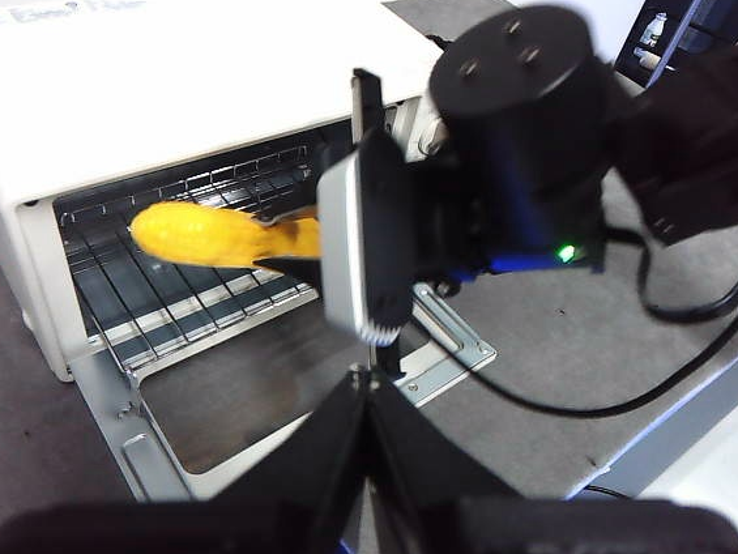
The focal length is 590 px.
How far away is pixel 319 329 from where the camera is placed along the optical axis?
537 mm

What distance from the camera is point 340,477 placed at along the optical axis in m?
0.089

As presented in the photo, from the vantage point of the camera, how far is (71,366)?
0.426 meters

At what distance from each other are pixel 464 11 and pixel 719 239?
0.613 metres

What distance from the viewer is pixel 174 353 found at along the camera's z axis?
18.27 inches

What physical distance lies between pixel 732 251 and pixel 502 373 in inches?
15.34

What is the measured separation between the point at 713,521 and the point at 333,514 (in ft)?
0.161

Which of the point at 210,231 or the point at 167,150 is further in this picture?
the point at 167,150

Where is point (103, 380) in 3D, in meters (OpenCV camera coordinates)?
(-0.193, 0.076, 0.435)

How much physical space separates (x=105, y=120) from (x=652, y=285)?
22.41 inches

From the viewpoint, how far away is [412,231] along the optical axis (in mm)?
250

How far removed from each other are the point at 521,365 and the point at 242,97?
33.8 centimetres

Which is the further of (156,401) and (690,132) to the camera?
(156,401)

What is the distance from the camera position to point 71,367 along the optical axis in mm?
427

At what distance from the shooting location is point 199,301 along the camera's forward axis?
18.62 inches

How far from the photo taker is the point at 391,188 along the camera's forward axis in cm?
23.5

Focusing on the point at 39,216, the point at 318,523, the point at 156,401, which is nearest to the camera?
the point at 318,523

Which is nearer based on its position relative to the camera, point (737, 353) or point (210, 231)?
point (210, 231)

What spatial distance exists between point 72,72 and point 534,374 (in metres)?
0.439

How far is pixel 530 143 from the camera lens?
215mm

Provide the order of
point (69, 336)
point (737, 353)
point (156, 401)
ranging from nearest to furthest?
point (69, 336) → point (156, 401) → point (737, 353)

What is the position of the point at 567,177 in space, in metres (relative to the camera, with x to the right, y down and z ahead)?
(0.077, -0.039, 0.229)

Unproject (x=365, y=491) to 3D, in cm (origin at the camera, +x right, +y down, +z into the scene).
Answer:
(-0.1, 4.4, 12.3)
